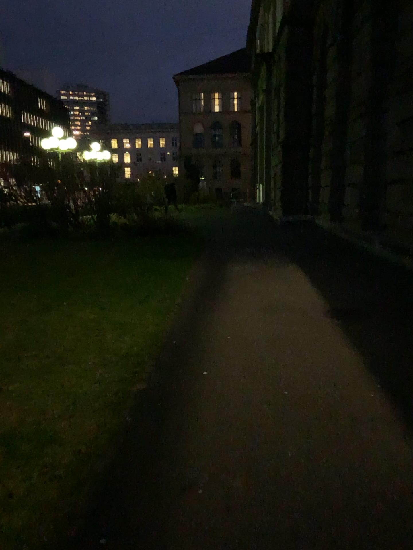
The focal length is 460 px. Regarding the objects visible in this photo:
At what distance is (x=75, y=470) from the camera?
7.84 ft

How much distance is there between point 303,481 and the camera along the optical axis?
2266 millimetres

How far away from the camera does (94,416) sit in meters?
2.93

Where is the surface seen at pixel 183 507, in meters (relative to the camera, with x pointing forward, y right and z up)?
(2.12, -0.11, -1.11)

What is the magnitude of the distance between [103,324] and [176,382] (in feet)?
4.97

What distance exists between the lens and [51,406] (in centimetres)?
304

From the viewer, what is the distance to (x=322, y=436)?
264 cm

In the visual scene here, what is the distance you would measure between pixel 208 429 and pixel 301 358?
128 cm

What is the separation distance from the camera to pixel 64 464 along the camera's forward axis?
2.44 m

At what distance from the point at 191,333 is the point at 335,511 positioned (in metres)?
2.53

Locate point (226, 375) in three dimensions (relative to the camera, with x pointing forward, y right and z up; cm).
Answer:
(349, 16, -82)

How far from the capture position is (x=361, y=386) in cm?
321

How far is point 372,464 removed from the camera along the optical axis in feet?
7.80

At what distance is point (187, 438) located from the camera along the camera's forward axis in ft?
8.77

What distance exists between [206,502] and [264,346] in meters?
2.03

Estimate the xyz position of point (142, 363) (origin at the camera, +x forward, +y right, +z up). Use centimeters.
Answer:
(377, -53, -78)
